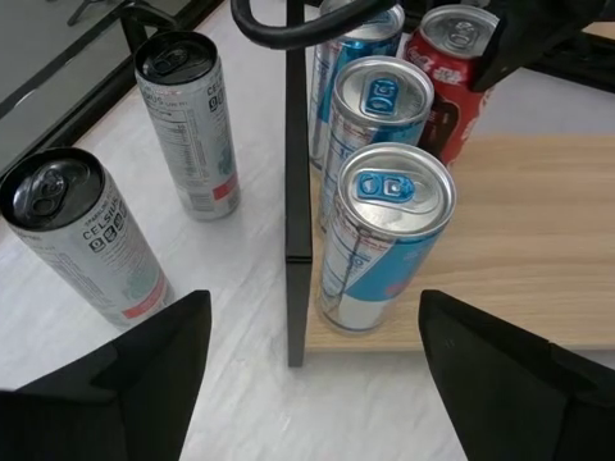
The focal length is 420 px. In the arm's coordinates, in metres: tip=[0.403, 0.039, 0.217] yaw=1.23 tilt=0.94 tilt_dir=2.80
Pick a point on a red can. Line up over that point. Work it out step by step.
Red can: pixel (447, 42)
Where the gripper would land: (286, 434)
Gap right in the image ≈ 0.095 m
Gap up in the image ≈ 0.191 m
Image right, in the arm's axes = (cos(yaw), sin(yaw)) = (cos(1.23), sin(1.23)) = (0.334, 0.942)
Image up, in the arm's axes = (-sin(yaw), cos(yaw)) = (-0.942, 0.334)
Move = gap right × image right + gap up × image up = 0.095 × (0.334, 0.942) + 0.191 × (-0.942, 0.334) = (-0.148, 0.153) m
Target = tip + move = (0.403, 0.039) + (-0.148, 0.153) = (0.255, 0.192) m
Distance to move = √((-0.148)² + 0.153²) = 0.213 m
Already lined up (within 0.02 m)? 0.213 ≥ 0.02, so no
